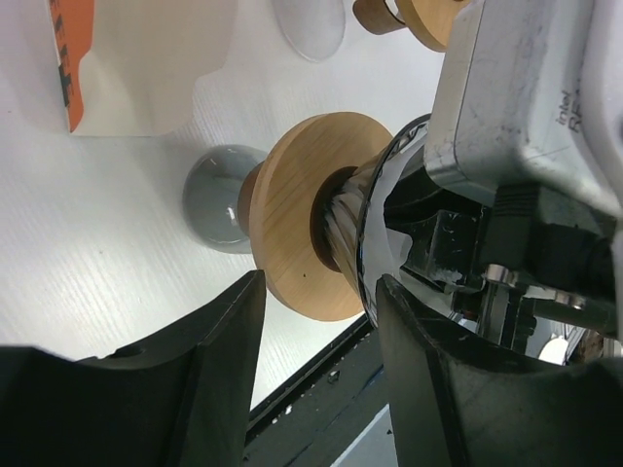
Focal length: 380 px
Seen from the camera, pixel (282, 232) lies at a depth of 190 millimeters.
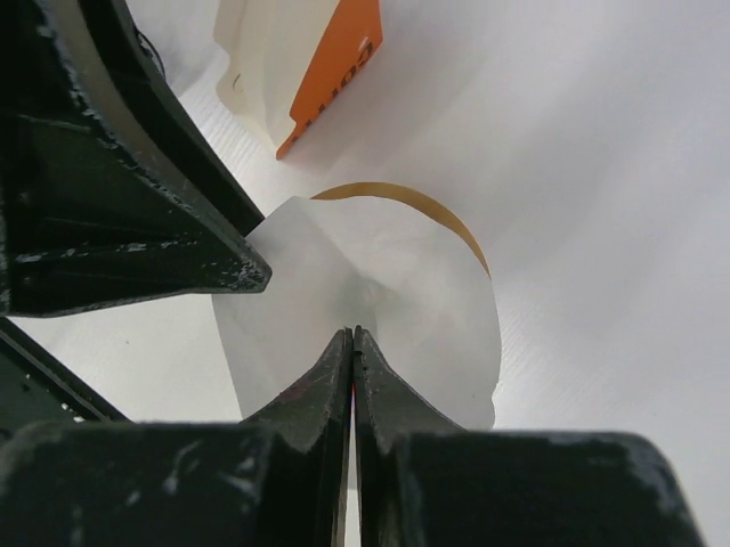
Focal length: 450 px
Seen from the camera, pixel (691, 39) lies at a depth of 319 millimeters.
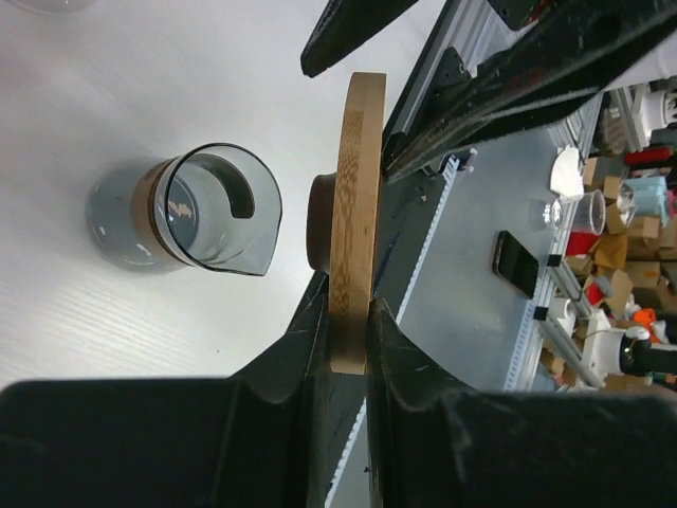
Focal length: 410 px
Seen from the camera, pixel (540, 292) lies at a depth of 832 millimeters.
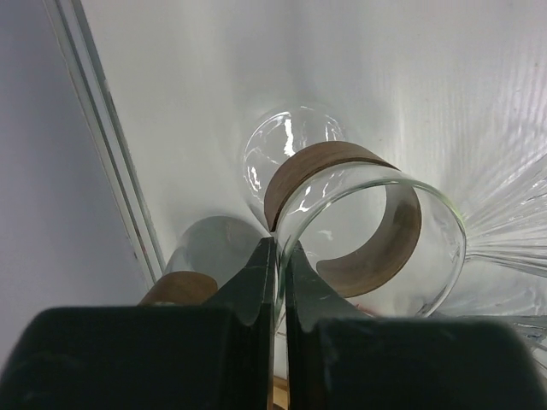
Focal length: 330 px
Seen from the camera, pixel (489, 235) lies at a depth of 251 millimeters.
